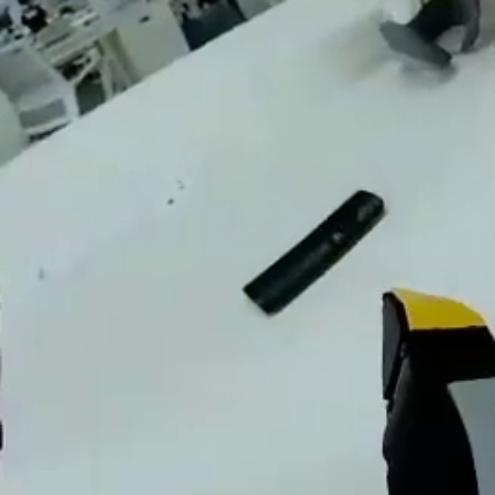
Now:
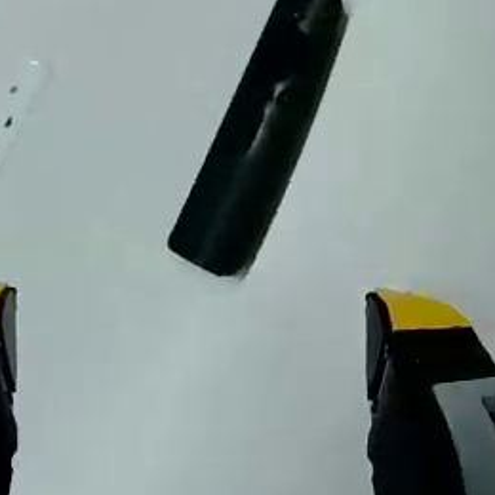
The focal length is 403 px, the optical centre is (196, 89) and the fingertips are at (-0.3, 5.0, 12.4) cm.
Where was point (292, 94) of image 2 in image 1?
[340, 241]
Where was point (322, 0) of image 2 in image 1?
[374, 205]
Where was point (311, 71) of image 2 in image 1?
[352, 236]
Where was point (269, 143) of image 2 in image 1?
[318, 260]
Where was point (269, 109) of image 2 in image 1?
[325, 245]
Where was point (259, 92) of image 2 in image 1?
[326, 234]
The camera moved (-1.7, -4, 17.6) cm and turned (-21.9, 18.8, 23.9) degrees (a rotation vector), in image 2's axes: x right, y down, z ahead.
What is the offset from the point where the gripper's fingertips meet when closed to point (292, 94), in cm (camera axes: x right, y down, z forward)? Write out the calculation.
Same point in image 1: (340, 241)
Lens distortion: too large to triangulate
Depth ≈ 19.4 cm
Right of the camera = (x - centre x) × depth / focal length = (292 - 196) × 19.4 / 403 = 4.6 cm
Down from the camera = (y - centre y) × depth / focal length = (94 - 89) × 19.4 / 403 = 0.2 cm
Offset = (right, down, depth) - fingertips = (4.6, 0.2, 19.4) - (-0.3, 5.0, 12.4) = (4.9, -4.8, 7.0) cm
Would closing now pinch that exact spot? no
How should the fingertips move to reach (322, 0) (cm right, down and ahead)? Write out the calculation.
Same point in image 1: (374, 205)
Lens distortion: too large to triangulate
Depth ≈ 20.5 cm
Right of the camera ≈ 6.7 cm
Down from the camera ≈ -4.7 cm
Offset = (right, down, depth) - fingertips = (6.7, -4.7, 20.5) - (-0.3, 5.0, 12.4) = (7.0, -9.7, 8.1) cm
Would closing now pinch that exact spot? no
